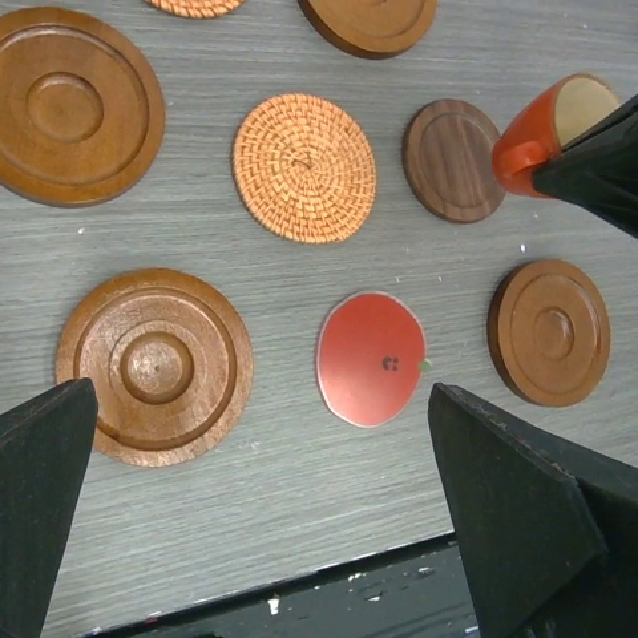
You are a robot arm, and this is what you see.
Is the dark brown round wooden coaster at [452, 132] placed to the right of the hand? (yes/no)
Yes.
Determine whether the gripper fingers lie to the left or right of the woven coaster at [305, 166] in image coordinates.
Left.
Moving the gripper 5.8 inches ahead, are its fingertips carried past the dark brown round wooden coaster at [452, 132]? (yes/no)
No.
